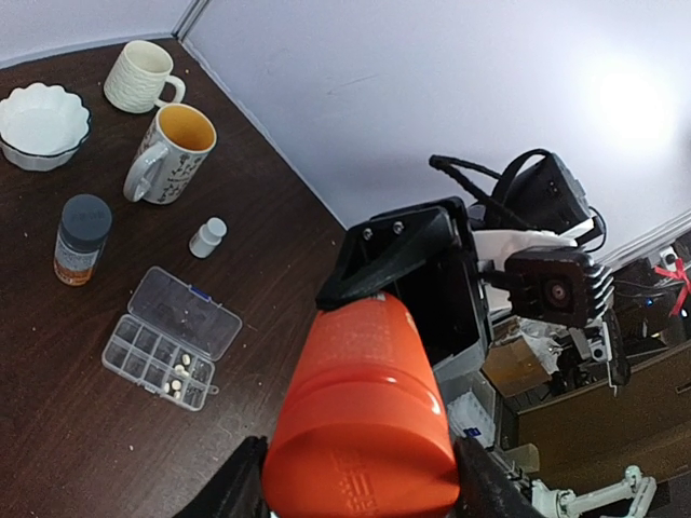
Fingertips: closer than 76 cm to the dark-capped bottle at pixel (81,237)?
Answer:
yep
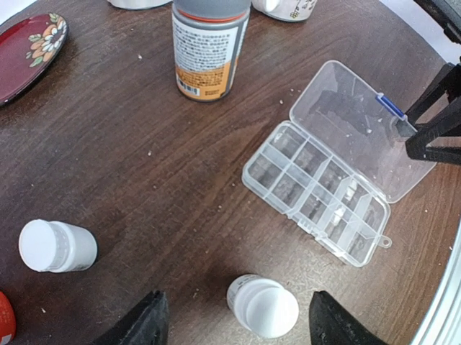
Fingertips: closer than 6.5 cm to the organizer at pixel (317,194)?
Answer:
nope
